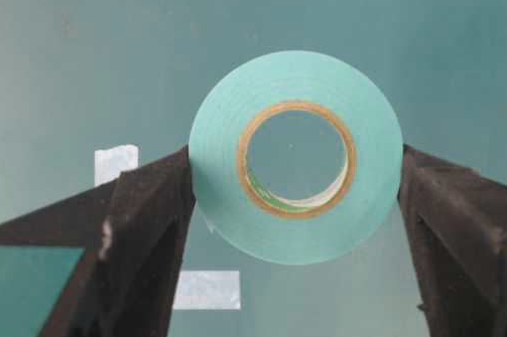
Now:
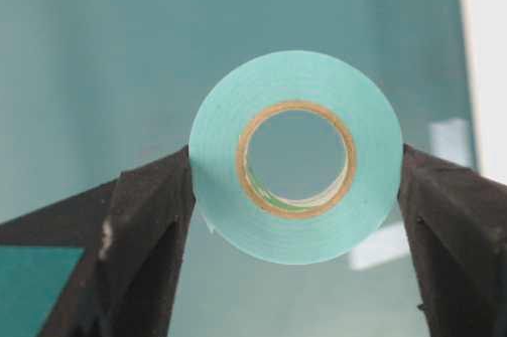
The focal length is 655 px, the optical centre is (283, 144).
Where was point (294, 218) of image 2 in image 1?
moved
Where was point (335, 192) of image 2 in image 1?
moved
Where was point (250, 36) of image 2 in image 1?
out of view
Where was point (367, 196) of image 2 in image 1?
moved
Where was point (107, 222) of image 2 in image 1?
on the gripper
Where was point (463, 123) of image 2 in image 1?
out of view
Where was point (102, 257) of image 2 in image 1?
on the gripper
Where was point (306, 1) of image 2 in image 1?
out of view
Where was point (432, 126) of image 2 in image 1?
out of view
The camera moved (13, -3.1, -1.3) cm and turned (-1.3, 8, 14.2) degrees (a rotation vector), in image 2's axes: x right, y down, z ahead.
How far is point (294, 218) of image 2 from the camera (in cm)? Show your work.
Match in image 1: it moved, so can't triangulate
Estimated depth ≈ 16.3 cm
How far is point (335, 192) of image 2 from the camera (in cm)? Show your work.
Match in image 1: it moved, so can't triangulate
Estimated depth ≈ 16.4 cm
